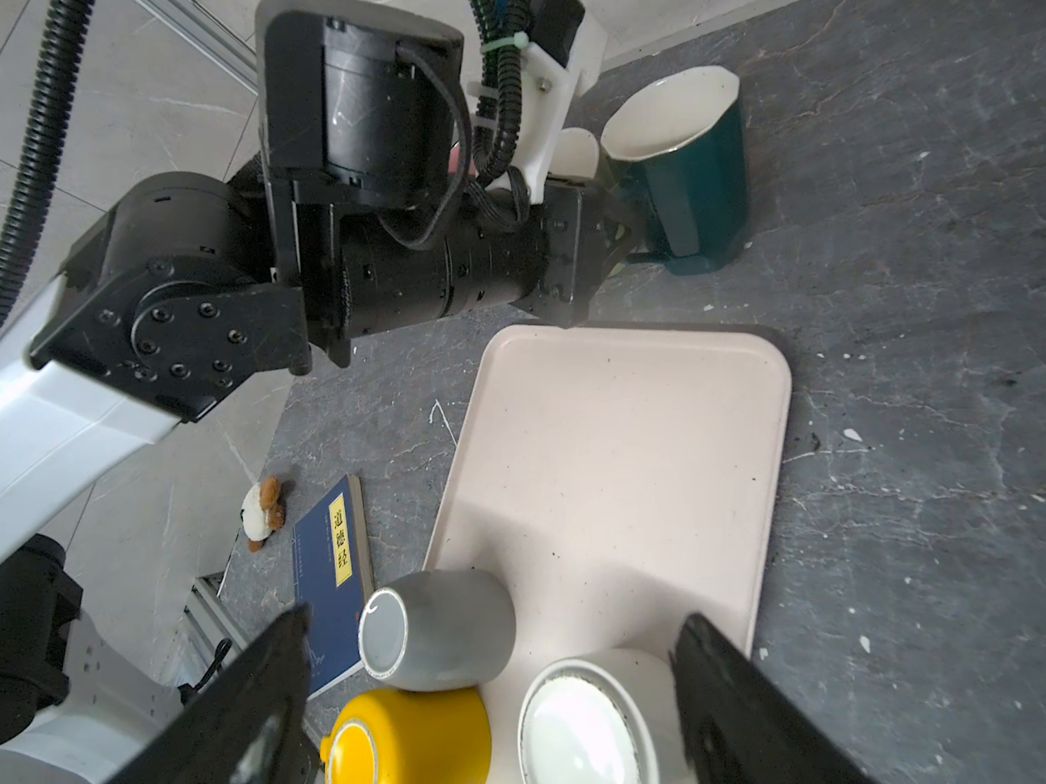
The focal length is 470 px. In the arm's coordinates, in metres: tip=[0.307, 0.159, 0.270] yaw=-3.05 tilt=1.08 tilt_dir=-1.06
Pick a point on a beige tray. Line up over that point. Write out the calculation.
Beige tray: pixel (612, 482)
Going straight down, the gripper lands at: (762, 630)
Gap right in the picture ≈ -0.083 m
Gap up in the picture ≈ 0.093 m
Picture right, in the arm's axes = (cos(yaw), sin(yaw)) = (cos(-3.05), sin(-3.05)) = (-0.996, -0.091)
Picture up, in the arm's axes = (-sin(yaw), cos(yaw)) = (0.091, -0.996)
Move = gap right · picture right + gap up · picture up = -0.083 · (-0.996, -0.091) + 0.093 · (0.091, -0.996) = (0.091, -0.085) m
Goal = tip + move = (0.307, 0.159) + (0.091, -0.085) = (0.398, 0.074) m
Length of the move = √(0.091² + (-0.085)²) = 0.125 m
Lined up already (within 0.02 m)? 0.125 ≥ 0.02, so no
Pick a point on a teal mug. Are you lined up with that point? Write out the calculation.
Teal mug: pixel (663, 182)
Going straight down, the gripper lands at: (762, 630)
Gap right in the picture ≈ 0.019 m (as if seen from straight overhead; perspective puts the point's pixel left of the landing spot)
Gap up in the picture ≈ 0.226 m
Picture right, in the arm's axes = (cos(yaw), sin(yaw)) = (cos(-3.05), sin(-3.05)) = (-0.996, -0.091)
Picture up, in the arm's axes = (-sin(yaw), cos(yaw)) = (0.091, -0.996)
Move = gap right · picture right + gap up · picture up = 0.019 · (-0.996, -0.091) + 0.226 · (0.091, -0.996) = (0.002, -0.227) m
Goal = tip + move = (0.307, 0.159) + (0.002, -0.227) = (0.309, -0.068) m
Length of the move = √(0.002² + (-0.227)²) = 0.227 m
Lined up (within 0.02 m)? 0.227 ≥ 0.02, so no
